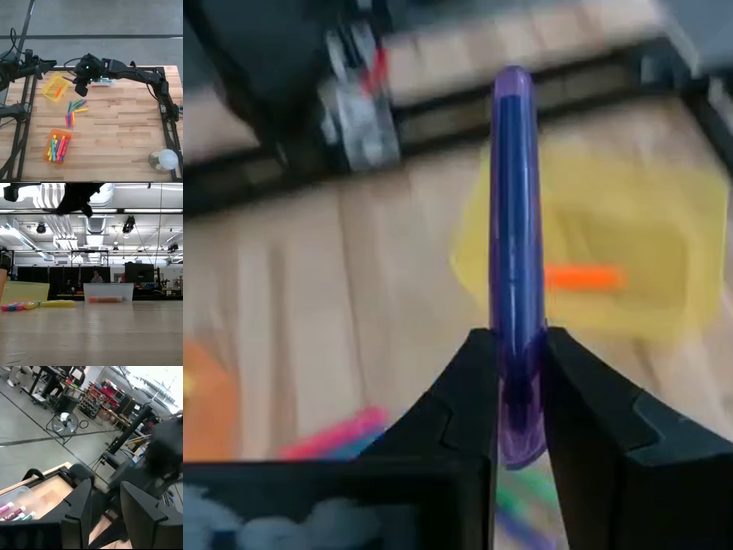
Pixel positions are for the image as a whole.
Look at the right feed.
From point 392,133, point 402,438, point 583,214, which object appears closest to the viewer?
point 402,438

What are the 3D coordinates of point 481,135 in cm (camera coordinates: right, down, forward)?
(2.4, -13.6, 48.3)

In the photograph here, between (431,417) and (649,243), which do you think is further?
(649,243)

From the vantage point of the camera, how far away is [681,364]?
0.363 meters

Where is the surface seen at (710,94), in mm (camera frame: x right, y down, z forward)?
(240, -172, 457)

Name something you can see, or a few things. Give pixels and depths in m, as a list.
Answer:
- slim purple marker (513, 229): 0.107 m

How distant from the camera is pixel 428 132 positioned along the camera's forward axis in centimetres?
49.4

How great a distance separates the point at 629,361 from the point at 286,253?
0.314 m

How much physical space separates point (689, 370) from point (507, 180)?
0.311 metres

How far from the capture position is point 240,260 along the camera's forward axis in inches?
18.44

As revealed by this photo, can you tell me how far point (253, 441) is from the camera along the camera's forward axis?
38.5 centimetres

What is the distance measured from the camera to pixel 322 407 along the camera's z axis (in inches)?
15.36

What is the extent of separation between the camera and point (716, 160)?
1.444 feet

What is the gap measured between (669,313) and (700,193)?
11.3cm

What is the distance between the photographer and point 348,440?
368 millimetres

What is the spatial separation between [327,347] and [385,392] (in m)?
0.066

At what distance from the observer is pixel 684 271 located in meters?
0.396

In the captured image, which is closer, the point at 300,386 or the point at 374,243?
the point at 300,386
